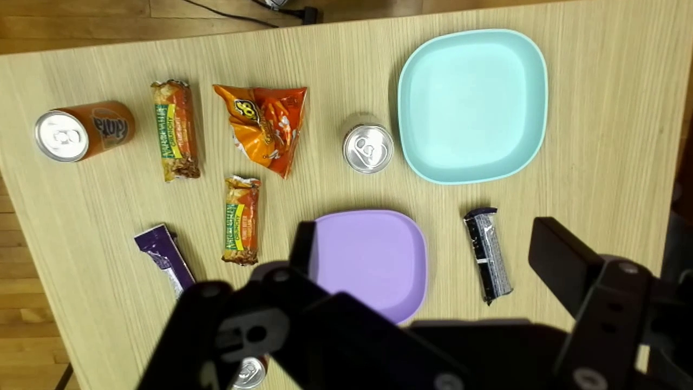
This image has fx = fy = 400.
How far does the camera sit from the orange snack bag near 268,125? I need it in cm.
45.8 centimeters.
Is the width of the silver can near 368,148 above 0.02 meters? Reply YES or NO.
YES.
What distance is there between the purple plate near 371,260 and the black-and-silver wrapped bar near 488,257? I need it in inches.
6.6 inches.
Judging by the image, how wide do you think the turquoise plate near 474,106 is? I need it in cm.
18.7 centimeters.
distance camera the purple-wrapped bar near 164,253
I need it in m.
0.531 meters.
